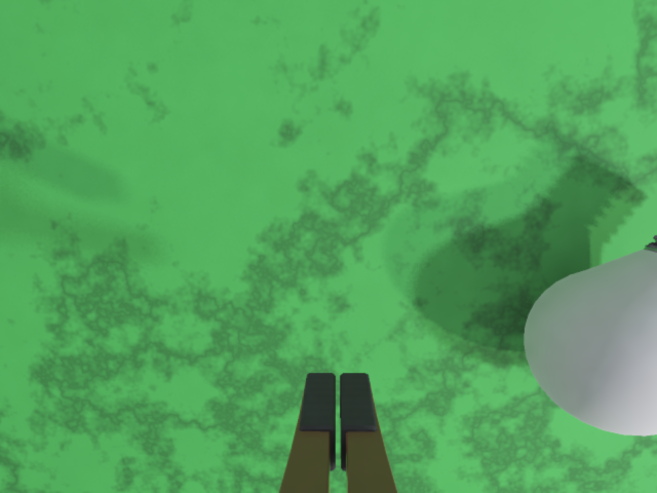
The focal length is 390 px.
range to the bulb near column 601, row 343:
4.5 inches
depth at the surface at column 594, row 145:
5.8 inches
the surface at column 168, row 279 z distance from camera:
6.4 inches
camera depth of the surface at column 454, row 86:
5.7 inches
the surface at column 581, row 470 z-depth:
7.0 inches
